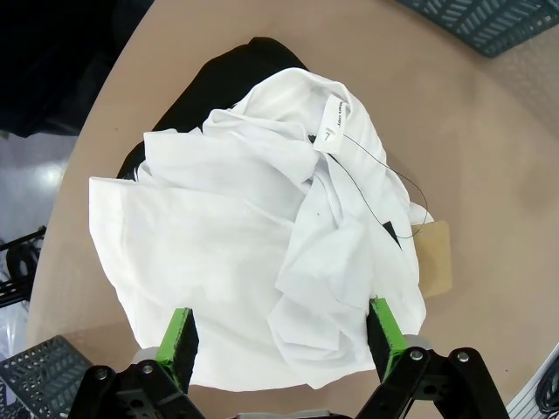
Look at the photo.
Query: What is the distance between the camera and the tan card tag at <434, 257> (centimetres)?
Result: 21 cm
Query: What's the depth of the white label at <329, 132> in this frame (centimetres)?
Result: 17 cm
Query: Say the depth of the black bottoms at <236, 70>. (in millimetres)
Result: 231 mm
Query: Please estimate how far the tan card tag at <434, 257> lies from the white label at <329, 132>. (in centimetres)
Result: 12 cm
